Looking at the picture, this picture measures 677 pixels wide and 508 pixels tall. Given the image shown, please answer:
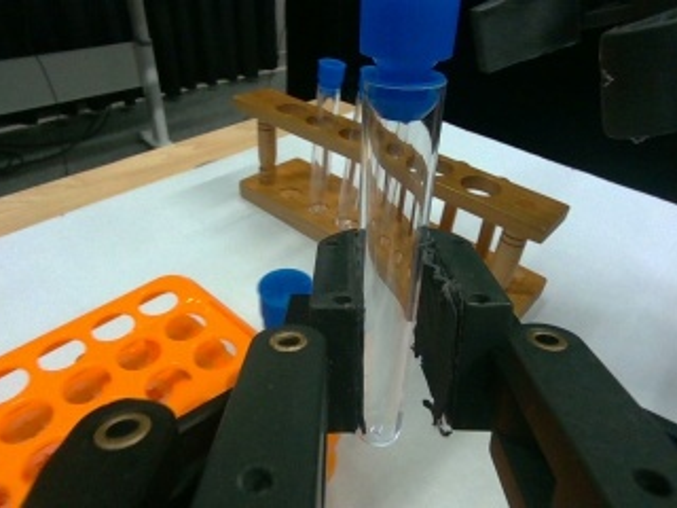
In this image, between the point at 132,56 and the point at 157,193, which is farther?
the point at 132,56

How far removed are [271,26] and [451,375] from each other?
273.4cm

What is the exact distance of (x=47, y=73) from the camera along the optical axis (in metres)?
1.464

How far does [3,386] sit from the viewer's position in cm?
23.4

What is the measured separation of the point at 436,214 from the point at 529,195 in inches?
5.48

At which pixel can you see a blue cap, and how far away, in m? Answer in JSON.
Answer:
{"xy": [405, 94], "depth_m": 0.062}

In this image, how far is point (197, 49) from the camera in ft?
7.265

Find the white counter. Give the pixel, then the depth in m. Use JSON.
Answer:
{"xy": [642, 278], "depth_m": 0.333}

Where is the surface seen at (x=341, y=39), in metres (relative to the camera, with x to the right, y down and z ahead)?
(0.009, -0.597, 1.277)

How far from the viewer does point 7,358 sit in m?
0.190

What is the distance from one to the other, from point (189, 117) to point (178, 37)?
39.1 cm

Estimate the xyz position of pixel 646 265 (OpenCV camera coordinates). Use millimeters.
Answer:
(236, 9, 346)

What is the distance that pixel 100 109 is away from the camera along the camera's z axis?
80.47 inches

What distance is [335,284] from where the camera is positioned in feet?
0.263

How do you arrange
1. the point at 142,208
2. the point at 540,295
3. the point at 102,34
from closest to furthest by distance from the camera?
1. the point at 540,295
2. the point at 142,208
3. the point at 102,34

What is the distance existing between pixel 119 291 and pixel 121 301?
0.083 m

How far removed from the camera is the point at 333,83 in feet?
0.941

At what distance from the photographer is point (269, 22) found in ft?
8.039
